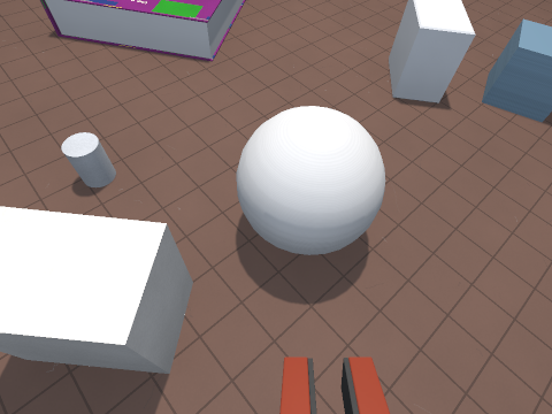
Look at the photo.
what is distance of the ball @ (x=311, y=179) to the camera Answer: 118 millimetres
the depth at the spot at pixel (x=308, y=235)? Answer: 127 millimetres
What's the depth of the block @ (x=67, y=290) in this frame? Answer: 99 millimetres
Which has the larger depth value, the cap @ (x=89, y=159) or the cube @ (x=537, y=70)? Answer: the cube
